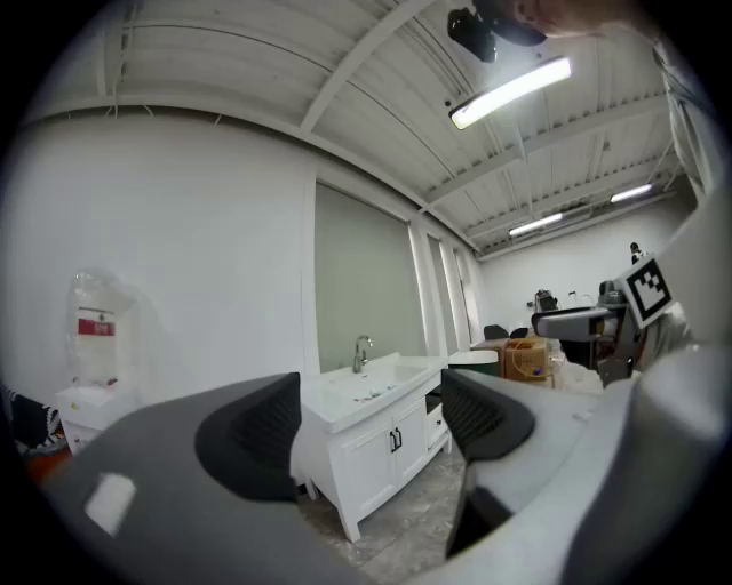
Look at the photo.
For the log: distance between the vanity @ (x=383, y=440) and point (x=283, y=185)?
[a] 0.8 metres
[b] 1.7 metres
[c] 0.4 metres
b
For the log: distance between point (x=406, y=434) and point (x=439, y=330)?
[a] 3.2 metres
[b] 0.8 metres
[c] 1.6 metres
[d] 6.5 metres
c
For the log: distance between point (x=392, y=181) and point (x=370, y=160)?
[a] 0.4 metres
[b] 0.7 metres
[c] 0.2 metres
a
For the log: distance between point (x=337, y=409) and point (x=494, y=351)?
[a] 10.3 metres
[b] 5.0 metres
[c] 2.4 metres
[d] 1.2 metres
c
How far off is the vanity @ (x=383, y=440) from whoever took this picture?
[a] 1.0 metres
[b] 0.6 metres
b
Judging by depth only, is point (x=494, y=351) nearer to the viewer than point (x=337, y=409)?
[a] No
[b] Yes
a
